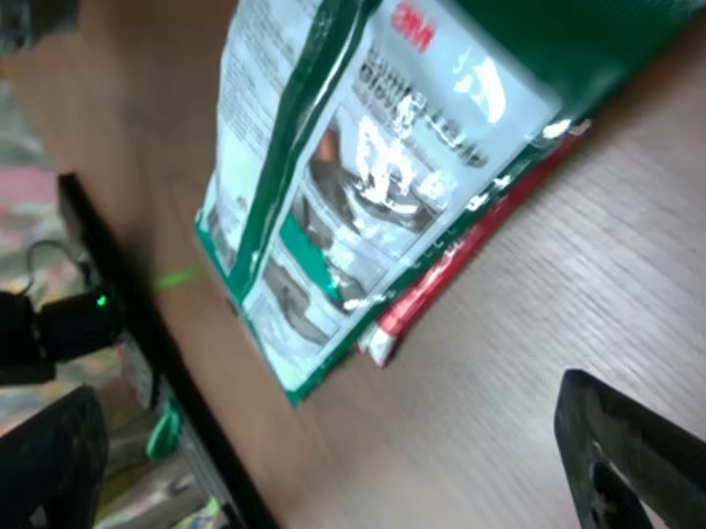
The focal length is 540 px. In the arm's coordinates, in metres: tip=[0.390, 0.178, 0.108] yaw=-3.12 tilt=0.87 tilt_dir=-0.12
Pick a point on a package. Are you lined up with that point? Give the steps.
Package: at (429, 48)
Spot straight below the gripper: (603, 267)
Gap right in the picture ~ -0.037 m
Gap up in the picture ~ 0.064 m
Picture right, in the arm's axes = (cos(yaw), sin(yaw)) = (cos(-3.12), sin(-3.12)) = (-1.000, -0.022)
Picture up, in the arm's axes = (-sin(yaw), cos(yaw)) = (0.022, -1.000)
Move = gap right * picture right + gap up * picture up = -0.037 * (-1.000, -0.022) + 0.064 * (0.022, -1.000) = (0.038, -0.063) m
New position = tip + move = (0.390, 0.178) + (0.038, -0.063) = (0.428, 0.115) m
Distance to move = sqrt(0.038**2 + (-0.063)**2) = 0.074 m
Lined up (within 0.02 m)? 0.074 >= 0.02, so no
